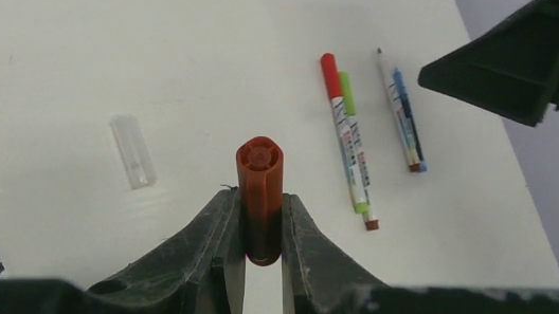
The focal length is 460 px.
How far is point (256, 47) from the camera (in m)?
0.356
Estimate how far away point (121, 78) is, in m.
0.266
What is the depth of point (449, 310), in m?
0.032
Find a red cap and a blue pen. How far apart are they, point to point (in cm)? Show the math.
Red cap: at (328, 61), depth ≈ 40.2 cm
Blue pen: at (397, 72), depth ≈ 49.2 cm
Difference in the image plane ≈ 8.4 cm
Depth difference = 49.2 − 40.2 = 9.0 cm
Total distance = √(difference in the image plane² + depth difference²) = √(8.4² + 9.0²) = 12.3 cm
